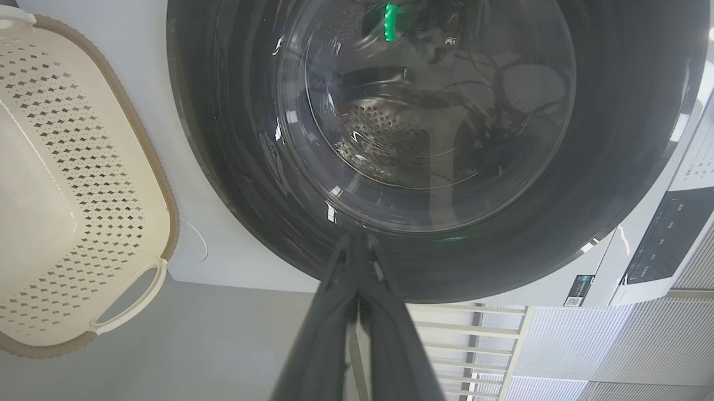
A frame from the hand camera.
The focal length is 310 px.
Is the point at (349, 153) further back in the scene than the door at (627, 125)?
yes
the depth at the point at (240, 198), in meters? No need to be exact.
About 0.35 meters from the camera.
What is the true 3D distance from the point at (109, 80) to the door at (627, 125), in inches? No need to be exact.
About 20 inches, straight-line.
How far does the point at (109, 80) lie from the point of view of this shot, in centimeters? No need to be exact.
Estimated at 32 centimeters.
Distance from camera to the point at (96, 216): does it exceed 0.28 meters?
yes
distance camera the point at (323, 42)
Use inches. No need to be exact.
The camera is 12 inches from the point at (323, 42).
